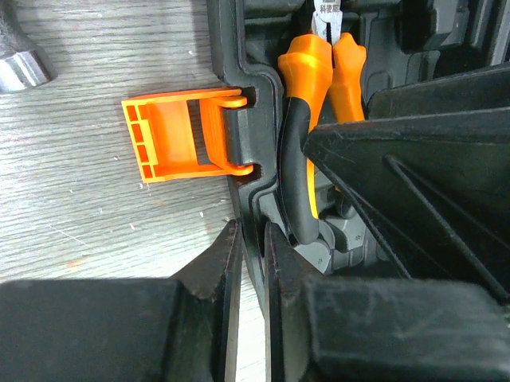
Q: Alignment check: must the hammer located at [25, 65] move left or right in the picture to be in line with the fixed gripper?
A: right
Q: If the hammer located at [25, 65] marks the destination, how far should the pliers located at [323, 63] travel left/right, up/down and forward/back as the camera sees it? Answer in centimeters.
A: 10 to the left / 1 down / 2 back
